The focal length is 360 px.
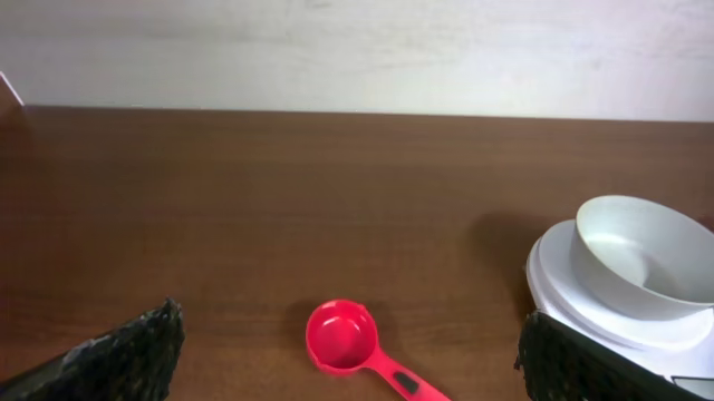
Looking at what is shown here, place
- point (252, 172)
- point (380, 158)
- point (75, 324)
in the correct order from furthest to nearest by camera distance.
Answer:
1. point (380, 158)
2. point (252, 172)
3. point (75, 324)

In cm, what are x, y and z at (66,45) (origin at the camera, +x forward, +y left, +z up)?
(56.3, 45.8, 24.6)

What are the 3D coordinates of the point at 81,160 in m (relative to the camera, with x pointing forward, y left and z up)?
(0.504, 0.387, 0.057)

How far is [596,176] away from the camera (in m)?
0.52

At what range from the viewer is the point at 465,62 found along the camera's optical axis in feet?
1.92

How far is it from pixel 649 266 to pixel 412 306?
22.7 cm

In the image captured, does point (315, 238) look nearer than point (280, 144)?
Yes

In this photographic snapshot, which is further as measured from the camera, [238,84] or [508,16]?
[238,84]

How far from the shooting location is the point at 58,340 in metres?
0.31

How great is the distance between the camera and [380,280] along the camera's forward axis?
0.37m

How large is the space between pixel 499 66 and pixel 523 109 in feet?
0.33

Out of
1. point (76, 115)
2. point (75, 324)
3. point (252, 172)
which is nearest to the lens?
point (75, 324)

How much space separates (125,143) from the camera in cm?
54.2

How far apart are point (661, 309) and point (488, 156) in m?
0.31

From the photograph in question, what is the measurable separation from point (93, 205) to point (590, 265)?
53.7 centimetres

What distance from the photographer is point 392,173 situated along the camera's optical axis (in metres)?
0.51

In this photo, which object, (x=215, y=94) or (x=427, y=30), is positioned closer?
(x=427, y=30)

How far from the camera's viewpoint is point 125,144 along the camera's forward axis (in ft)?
1.77

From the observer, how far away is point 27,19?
1.773 ft

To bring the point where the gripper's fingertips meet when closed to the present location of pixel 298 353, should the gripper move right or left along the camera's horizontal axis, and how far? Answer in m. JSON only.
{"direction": "left", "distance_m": 0.050}

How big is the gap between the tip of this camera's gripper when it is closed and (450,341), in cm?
25.9

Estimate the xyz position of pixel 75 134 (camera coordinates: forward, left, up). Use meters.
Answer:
(0.555, 0.437, 0.104)

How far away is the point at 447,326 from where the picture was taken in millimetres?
333

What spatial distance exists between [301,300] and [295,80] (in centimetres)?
39.3

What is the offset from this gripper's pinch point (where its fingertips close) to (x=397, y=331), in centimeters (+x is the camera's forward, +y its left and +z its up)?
(23.3, -3.7, -8.4)

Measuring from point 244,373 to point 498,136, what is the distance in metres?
0.51

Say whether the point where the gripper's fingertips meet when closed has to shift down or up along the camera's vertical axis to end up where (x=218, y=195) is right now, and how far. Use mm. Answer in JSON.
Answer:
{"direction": "up", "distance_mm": 41}
